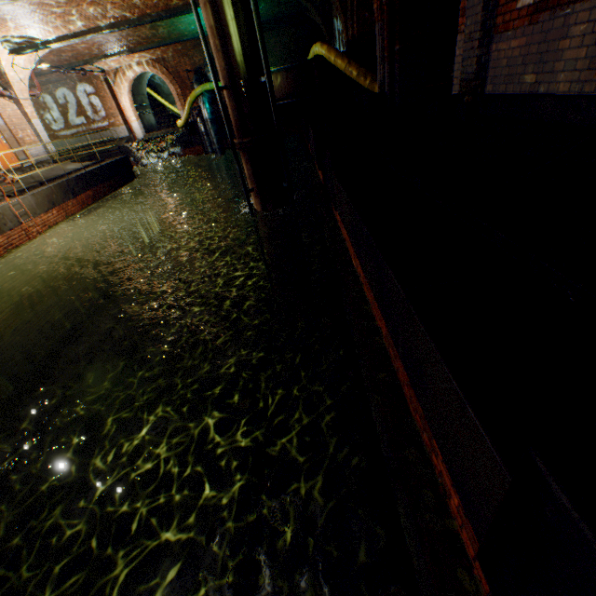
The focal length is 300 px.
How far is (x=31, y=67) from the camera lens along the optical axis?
42.0ft

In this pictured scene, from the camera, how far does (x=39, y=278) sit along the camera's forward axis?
32.7ft

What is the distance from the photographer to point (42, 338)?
9.71 m

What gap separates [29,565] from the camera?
5.72 metres

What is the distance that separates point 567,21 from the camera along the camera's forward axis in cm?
296

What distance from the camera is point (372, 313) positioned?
377 centimetres

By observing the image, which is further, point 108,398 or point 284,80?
point 284,80

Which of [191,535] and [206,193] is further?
[206,193]

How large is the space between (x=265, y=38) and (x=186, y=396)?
22.0 meters

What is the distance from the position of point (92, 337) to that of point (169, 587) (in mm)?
8517

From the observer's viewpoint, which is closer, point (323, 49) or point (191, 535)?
point (191, 535)

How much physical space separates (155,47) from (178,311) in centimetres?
1416

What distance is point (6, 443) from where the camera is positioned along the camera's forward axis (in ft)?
24.9

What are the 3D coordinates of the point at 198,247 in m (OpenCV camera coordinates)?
(-5.81, -2.98, 17.47)

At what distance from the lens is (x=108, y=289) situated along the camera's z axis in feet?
42.3

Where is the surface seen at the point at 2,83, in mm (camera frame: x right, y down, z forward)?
(-11999, -8711, 12094)

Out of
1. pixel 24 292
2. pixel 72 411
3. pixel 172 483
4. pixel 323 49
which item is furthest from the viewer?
pixel 323 49

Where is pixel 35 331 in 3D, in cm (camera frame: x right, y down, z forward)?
(-838, 109, 953)

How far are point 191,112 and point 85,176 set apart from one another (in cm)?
864

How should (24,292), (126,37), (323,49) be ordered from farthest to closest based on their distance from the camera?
(126,37) → (323,49) → (24,292)

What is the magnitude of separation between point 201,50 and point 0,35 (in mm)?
11803

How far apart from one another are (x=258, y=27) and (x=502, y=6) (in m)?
4.10

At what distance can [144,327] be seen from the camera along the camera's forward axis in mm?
11484
